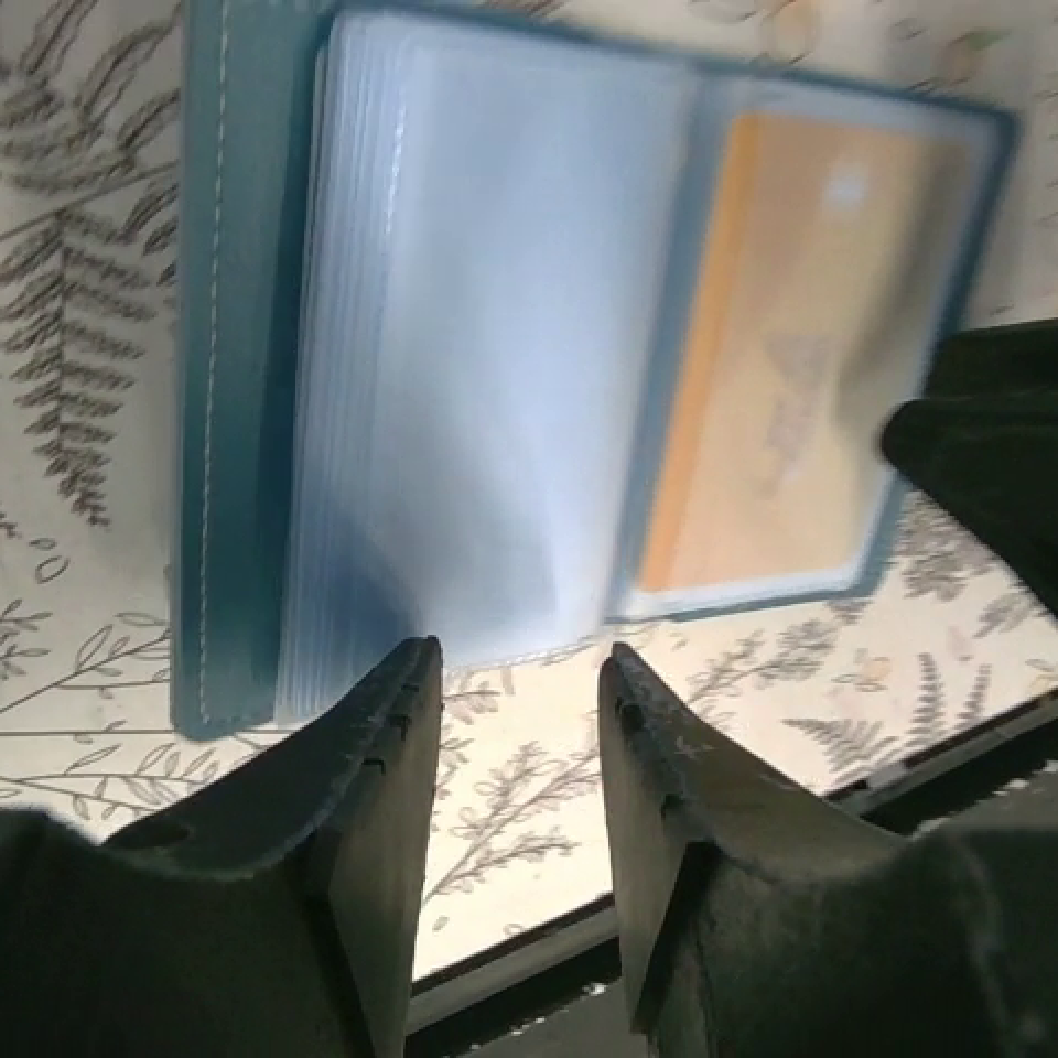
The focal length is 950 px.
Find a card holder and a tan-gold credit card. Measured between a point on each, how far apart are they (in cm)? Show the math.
Card holder: pixel (644, 243), depth ≈ 15.1 cm
Tan-gold credit card: pixel (814, 285), depth ≈ 17.1 cm
Difference in the image plane ≈ 3.3 cm
Depth difference = 17.1 - 15.1 = 2.0 cm
Total distance = sqrt(difference in the image plane^2 + depth difference^2) = sqrt(3.3^2 + 2.0^2) = 3.9 cm
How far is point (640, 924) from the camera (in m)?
0.092
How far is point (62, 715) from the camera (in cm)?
15.5
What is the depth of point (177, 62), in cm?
12.1
